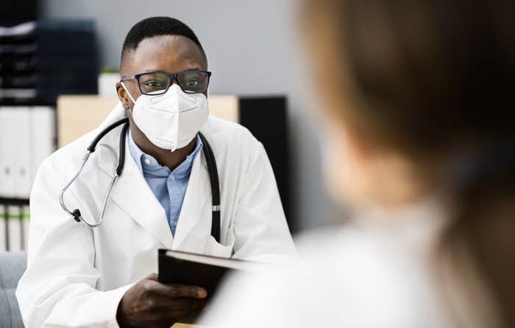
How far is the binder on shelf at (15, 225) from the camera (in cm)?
319.9
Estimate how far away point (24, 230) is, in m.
3.203
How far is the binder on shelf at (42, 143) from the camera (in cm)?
327.9
